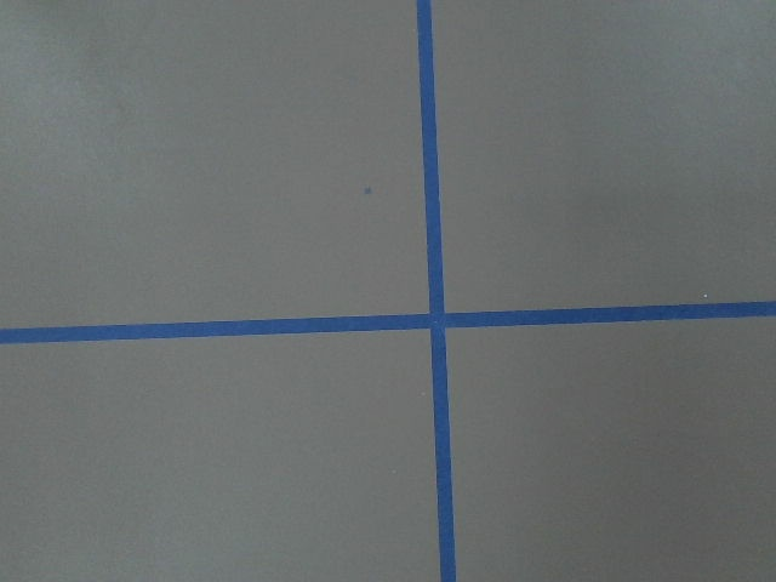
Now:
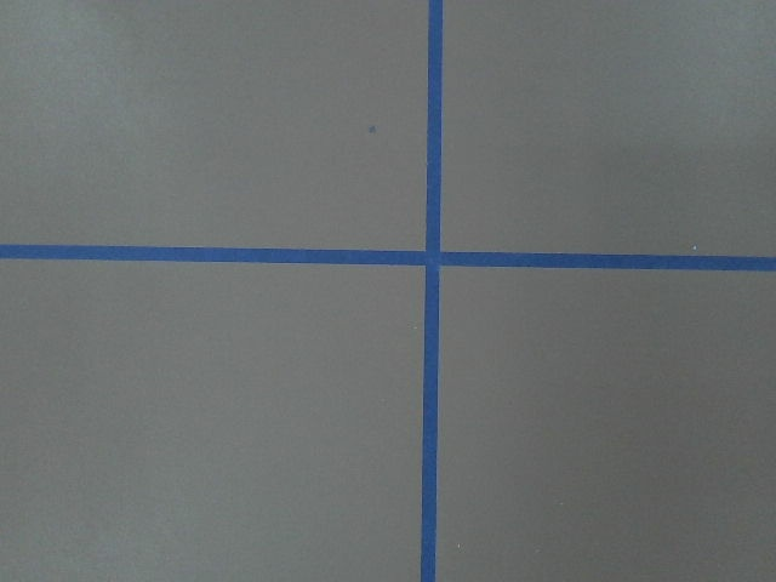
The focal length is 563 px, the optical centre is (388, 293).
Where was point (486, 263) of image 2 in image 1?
[493, 323]
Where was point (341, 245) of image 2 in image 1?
[342, 312]
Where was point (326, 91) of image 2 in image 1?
[319, 155]
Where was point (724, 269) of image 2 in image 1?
[736, 316]
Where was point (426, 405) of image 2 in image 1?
[439, 473]
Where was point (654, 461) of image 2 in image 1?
[676, 518]
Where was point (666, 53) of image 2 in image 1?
[663, 99]
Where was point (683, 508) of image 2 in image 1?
[708, 565]
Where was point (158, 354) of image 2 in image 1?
[160, 434]
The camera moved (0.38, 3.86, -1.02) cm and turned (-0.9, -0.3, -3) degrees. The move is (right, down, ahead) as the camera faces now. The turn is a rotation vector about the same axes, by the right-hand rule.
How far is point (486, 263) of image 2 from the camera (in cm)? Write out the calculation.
Same point in image 1: (493, 323)
Lens distortion: small
Corrected for the turn = (493, 323) rotated by (0.9, 0.3, 3) degrees = (494, 320)
Parallax in y = 320 - 263 = 57 px
Pixels from centre = 320 - 293 = 27 px
Depth = (focal length * move down - pixels from centre * move ahead) / parallax = (563 * 3.86 - 27 * (-1.02)) / 57 = (2173.18 - (-27.54)) / 57 = 2200.72 / 57 = 38.6 cm
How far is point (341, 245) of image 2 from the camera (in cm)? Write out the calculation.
Same point in image 1: (342, 312)
Lens distortion: small
Corrected for the turn = (342, 312) rotated by (0.9, 0.3, 3) degrees = (344, 301)
Parallax in y = 301 - 245 = 56 px
Pixels from centre = 301 - 293 = 8 px
Depth = (focal length * move down - pixels from centre * move ahead) / parallax = (563 * 3.86 - 8 * (-1.02)) / 56 = (2173.18 - (-8.16)) / 56 = 2181.34 / 56 = 39.0 cm
